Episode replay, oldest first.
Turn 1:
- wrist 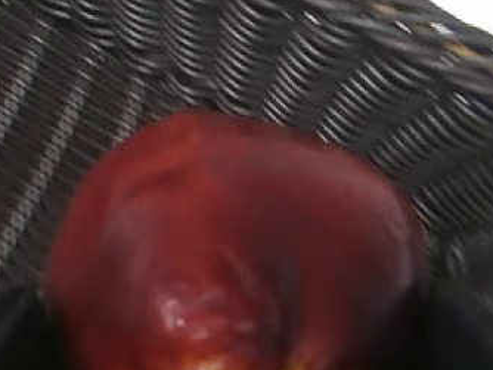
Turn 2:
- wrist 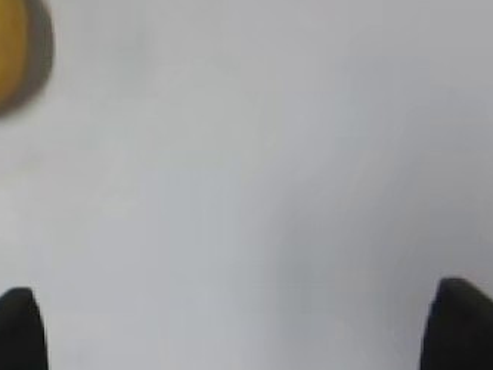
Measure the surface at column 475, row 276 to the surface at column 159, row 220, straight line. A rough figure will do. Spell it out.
one hundred sixty-four millimetres
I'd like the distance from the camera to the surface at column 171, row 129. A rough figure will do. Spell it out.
three hundred sixty-three millimetres
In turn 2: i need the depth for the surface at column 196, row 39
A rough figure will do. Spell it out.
three hundred sixty-three millimetres
